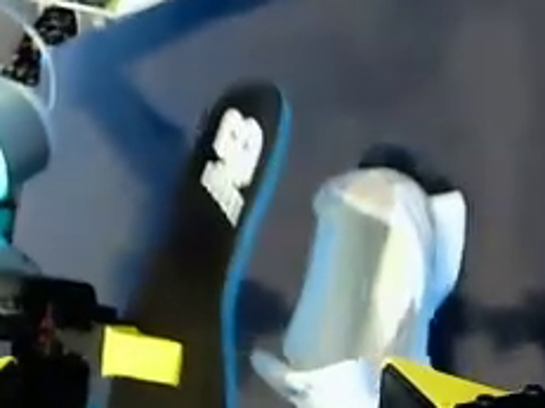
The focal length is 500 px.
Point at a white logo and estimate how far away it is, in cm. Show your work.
Position in the image: (241, 142)
Edges: (218, 203), (247, 118)
Size in the image = √((247 − 218)² + (203 − 118)²) = 90 px
Real size ≈ 4.7 cm
Depth = focal length × real size ÷ size in the image = 500 × 4.7 ÷ 90 = 26.1 cm
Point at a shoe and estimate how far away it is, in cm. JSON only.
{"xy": [388, 244], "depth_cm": 32.7}
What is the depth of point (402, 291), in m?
0.33
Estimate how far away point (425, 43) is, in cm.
39.5
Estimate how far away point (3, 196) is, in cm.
43.9
